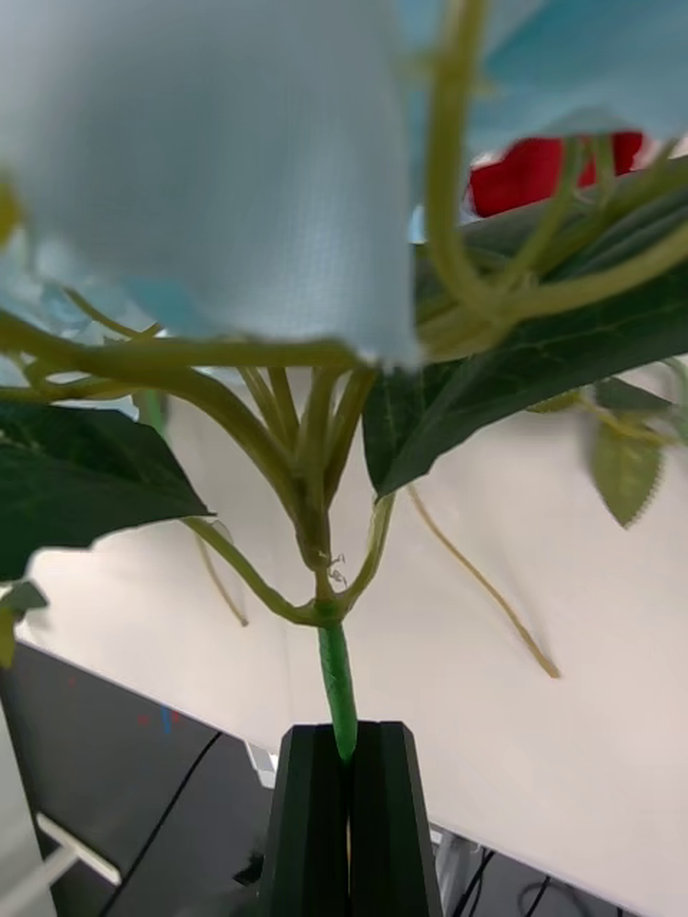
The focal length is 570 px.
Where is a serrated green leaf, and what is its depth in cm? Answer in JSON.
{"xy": [627, 476], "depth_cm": 26.8}
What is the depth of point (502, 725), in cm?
34.4
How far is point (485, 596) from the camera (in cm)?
32.7
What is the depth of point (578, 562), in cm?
29.3
